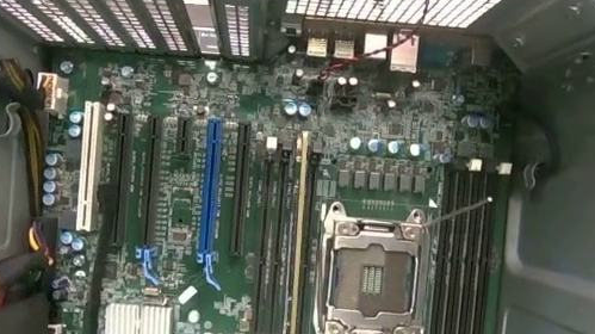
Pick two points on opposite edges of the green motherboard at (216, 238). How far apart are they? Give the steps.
True size ≈ 30.6 cm
Edges: (62, 242), (502, 233)
Size in the image = √((502 − 62)² + (242 − 233)²) = 440 px
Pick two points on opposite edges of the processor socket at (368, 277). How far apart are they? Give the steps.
True size ≈ 7.5 cm
Edges: (319, 274), (425, 281)
Size in the image = √((425 − 319)² + (281 − 274)²) = 106 px
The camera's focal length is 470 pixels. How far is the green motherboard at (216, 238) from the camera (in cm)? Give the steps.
Depth = focal length × true size / size in the image = 470 × 30.6 / 440 = 32.7 cm
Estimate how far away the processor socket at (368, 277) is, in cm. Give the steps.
Depth = focal length × true size / size in the image = 470 × 7.5 / 106 = 33.3 cm
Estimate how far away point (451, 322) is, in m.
0.328
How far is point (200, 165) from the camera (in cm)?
32.6
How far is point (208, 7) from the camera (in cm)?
23.4
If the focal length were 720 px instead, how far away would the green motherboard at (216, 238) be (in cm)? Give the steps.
Depth = focal length × true size / size in the image = 720 × 30.6 / 440 = 50.1 cm
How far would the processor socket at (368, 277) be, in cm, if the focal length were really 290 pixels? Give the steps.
Depth = focal length × true size / size in the image = 290 × 7.5 / 106 = 20.5 cm
